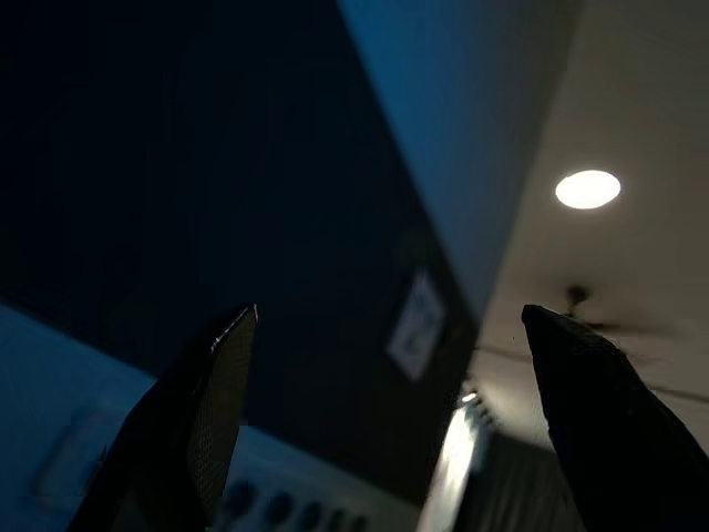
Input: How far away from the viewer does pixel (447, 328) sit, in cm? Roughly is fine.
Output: 50 cm.
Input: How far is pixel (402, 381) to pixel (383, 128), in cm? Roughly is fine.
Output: 23 cm.
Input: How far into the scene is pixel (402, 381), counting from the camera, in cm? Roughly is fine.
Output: 43 cm.
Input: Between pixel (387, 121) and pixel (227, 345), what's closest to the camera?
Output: Pixel (227, 345).
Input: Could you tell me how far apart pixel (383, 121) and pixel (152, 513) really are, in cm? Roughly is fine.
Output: 33 cm.
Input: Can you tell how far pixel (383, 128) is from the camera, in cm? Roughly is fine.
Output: 36 cm.
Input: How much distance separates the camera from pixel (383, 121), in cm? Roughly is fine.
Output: 35 cm.
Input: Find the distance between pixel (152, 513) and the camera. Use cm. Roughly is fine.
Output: 6 cm.
